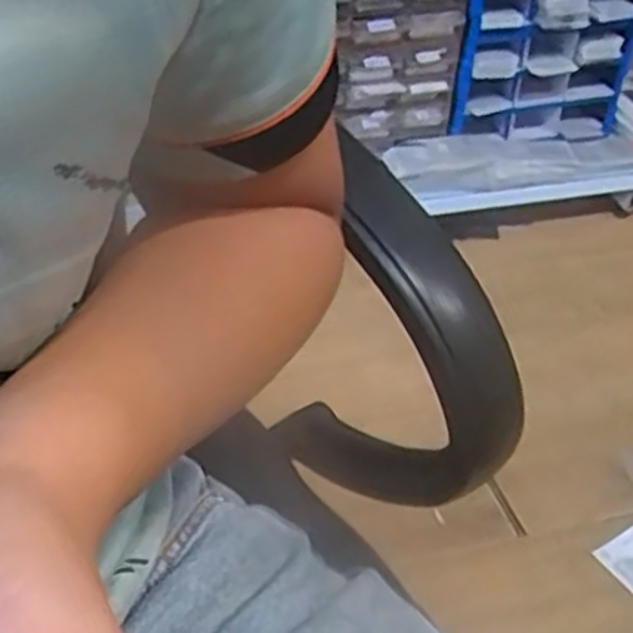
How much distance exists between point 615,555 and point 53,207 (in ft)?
3.51

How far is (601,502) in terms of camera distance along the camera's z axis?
1236 millimetres

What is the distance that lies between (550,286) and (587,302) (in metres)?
0.07

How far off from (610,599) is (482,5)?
994 millimetres

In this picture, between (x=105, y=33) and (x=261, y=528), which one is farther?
(x=261, y=528)

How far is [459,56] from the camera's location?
1.61 meters

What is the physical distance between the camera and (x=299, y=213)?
0.40 m

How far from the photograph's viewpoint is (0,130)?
0.727 ft

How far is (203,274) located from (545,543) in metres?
0.96

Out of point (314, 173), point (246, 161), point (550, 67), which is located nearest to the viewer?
point (246, 161)

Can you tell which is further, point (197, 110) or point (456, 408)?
point (456, 408)

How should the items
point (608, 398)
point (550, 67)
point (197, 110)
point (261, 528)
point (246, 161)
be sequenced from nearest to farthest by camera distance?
point (197, 110)
point (246, 161)
point (261, 528)
point (608, 398)
point (550, 67)

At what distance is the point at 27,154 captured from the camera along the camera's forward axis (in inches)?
9.04

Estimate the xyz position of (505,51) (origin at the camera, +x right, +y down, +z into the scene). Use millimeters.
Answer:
(346, -484, 1657)

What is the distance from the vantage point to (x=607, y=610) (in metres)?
1.09

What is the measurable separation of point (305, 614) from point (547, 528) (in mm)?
885

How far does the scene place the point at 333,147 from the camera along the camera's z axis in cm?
41.3

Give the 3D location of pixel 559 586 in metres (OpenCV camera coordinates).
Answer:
(0.317, 0.352, 1.120)

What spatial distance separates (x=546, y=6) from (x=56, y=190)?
154.8 cm

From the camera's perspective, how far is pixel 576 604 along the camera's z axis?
110.1cm

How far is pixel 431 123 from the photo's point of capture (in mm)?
1687

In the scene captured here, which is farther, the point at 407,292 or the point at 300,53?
the point at 407,292

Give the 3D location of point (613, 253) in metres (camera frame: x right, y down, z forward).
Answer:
(0.576, -0.119, 1.722)
